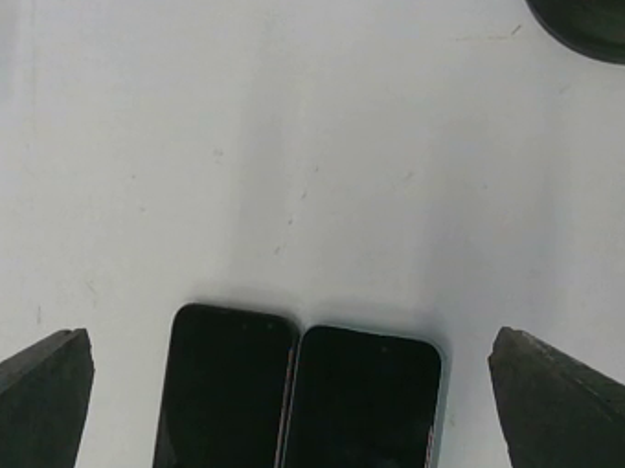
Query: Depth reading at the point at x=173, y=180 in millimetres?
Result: Roughly 400 millimetres.
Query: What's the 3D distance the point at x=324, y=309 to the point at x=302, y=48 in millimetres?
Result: Roughly 139 millimetres.
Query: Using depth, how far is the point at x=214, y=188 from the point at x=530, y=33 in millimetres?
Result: Roughly 176 millimetres.
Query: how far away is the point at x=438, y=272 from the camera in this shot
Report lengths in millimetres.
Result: Roughly 339 millimetres.
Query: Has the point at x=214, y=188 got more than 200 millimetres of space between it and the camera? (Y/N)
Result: Y.
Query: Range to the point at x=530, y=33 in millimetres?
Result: Roughly 343 millimetres.
